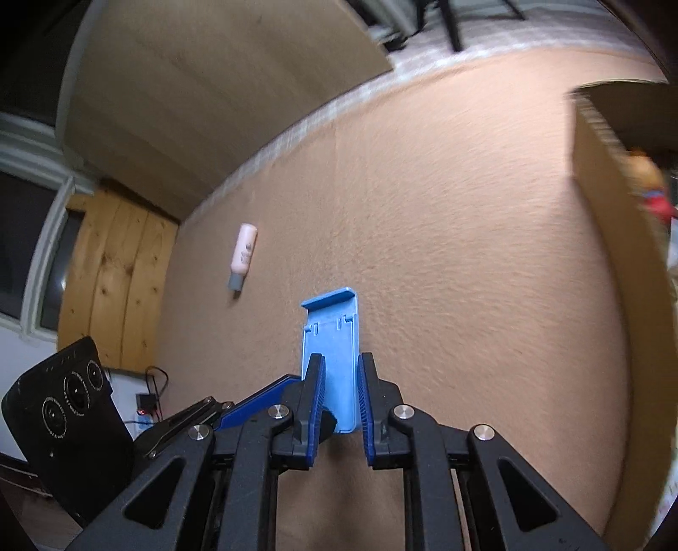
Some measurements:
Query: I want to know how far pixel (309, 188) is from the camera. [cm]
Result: 24.3
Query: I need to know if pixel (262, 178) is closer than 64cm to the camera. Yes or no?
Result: Yes
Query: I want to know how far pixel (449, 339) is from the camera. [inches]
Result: 5.4
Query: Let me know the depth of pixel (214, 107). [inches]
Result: 10.8
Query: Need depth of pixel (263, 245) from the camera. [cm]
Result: 26.9
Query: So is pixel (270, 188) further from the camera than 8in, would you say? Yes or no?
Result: Yes
